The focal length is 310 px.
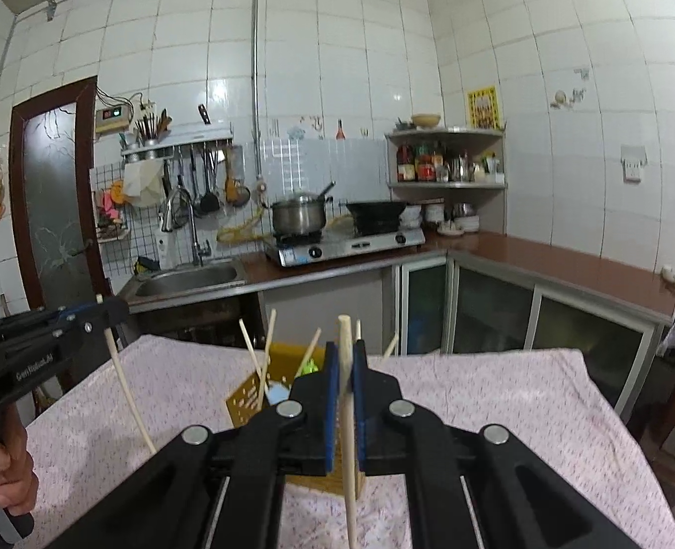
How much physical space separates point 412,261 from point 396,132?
0.876 meters

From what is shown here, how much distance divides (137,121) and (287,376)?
1.510 meters

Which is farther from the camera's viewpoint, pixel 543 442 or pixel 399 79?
pixel 399 79

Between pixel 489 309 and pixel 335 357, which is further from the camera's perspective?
pixel 489 309

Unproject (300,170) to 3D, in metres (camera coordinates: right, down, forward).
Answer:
(-0.207, -0.575, 1.626)

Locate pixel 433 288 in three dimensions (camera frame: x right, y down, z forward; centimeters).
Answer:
(47.4, 7.2, 146.0)

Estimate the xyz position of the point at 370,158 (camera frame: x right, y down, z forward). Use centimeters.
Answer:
(20.2, -71.5, 178.6)

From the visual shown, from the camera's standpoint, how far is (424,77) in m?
1.791

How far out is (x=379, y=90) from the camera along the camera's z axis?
169.0 cm

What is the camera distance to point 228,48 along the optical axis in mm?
1274

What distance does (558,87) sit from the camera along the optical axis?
1062mm

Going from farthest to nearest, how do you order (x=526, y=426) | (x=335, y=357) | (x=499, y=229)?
(x=499, y=229) → (x=526, y=426) → (x=335, y=357)

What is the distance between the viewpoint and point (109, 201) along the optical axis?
1.208 m

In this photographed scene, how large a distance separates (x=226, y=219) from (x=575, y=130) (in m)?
1.880

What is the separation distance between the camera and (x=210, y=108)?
1.343 m

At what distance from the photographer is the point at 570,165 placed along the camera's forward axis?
3.817 feet

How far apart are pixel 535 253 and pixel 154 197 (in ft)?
6.067

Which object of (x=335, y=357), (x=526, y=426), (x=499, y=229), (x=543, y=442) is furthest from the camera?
(x=499, y=229)

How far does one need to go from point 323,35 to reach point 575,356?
1.987 metres

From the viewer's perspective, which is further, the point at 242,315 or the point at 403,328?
the point at 403,328

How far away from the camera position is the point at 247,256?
1.528m

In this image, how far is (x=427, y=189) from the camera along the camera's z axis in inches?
74.30

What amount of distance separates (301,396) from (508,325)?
135.2cm
